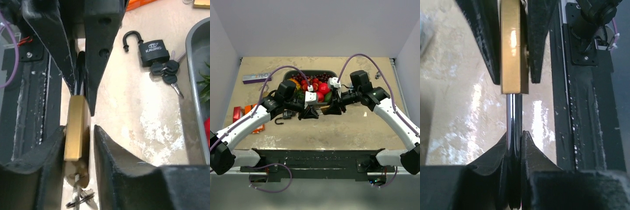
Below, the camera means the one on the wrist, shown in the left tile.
Operator: Give me the depth of the brass padlock at (77, 128). (Unit: inches)
Robot: 4.7
Operator: To grab the black padlock at (153, 52), do I steer left or right?
Robot: right
Operator: In this wrist-cam shot, is the grey tray at (200, 117) on the left or the right side of the fingers?
Robot: right
Operator: how far forward along the gripper's pointing direction is the black padlock at (153, 52) relative to the finger tips
(Unit: inches)
Robot: 10.2
